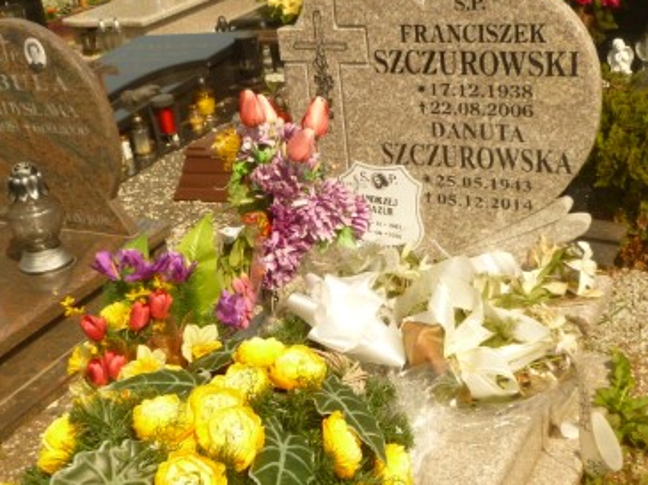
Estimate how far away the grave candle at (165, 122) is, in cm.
395.0
